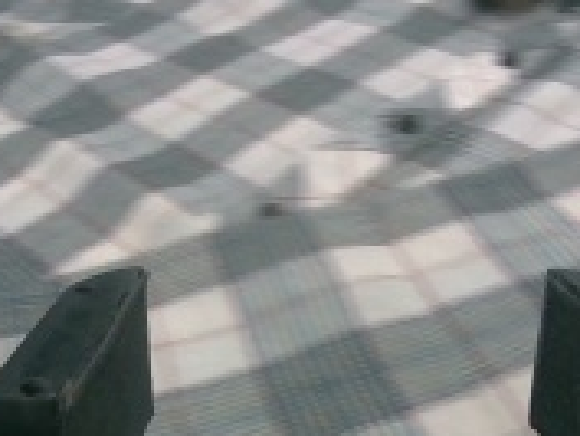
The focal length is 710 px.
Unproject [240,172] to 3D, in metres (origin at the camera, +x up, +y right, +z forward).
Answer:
(0.020, -0.022, 0.320)

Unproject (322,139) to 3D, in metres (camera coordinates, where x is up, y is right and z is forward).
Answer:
(0.036, 0.015, 0.335)

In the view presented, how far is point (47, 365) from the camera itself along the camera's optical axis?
0.074m

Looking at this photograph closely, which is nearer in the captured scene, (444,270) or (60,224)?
(444,270)

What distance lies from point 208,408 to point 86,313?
0.135m

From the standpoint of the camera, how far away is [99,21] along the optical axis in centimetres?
46.2

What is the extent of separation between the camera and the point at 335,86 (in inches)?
14.78

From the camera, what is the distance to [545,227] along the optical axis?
266 millimetres

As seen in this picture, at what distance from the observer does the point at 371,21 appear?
436 millimetres

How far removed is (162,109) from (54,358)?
30.6 cm

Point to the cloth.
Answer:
[352,352]

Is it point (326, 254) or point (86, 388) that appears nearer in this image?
point (86, 388)

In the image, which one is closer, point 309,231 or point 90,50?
point 309,231

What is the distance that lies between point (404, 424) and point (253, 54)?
0.265 metres

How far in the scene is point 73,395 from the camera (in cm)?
7.0

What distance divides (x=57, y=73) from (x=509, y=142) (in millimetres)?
234

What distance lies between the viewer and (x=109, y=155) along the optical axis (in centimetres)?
32.9

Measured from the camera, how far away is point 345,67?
393 millimetres
